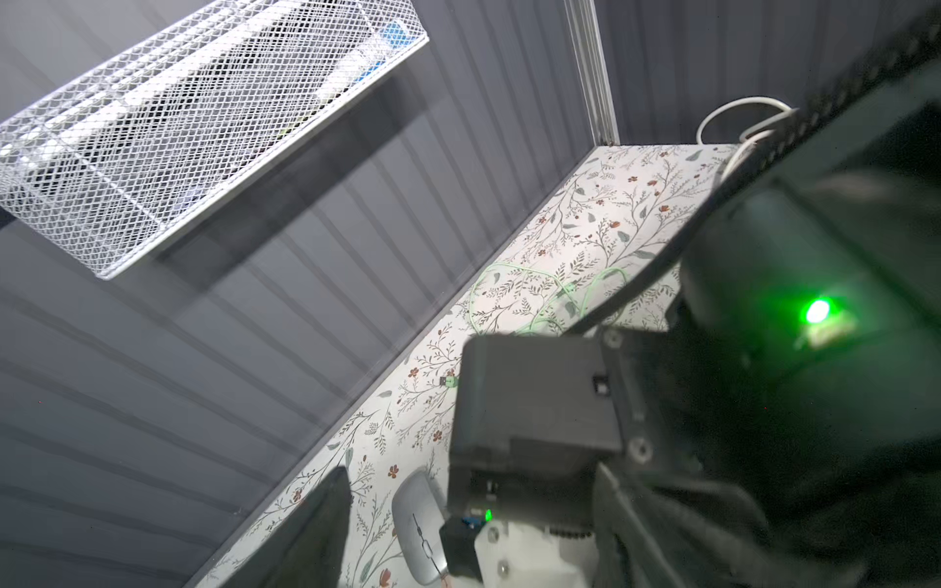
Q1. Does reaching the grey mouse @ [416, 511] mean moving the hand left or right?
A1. Left

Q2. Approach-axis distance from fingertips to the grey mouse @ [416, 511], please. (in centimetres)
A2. About 16.7 centimetres

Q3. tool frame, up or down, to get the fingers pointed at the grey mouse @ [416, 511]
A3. Down

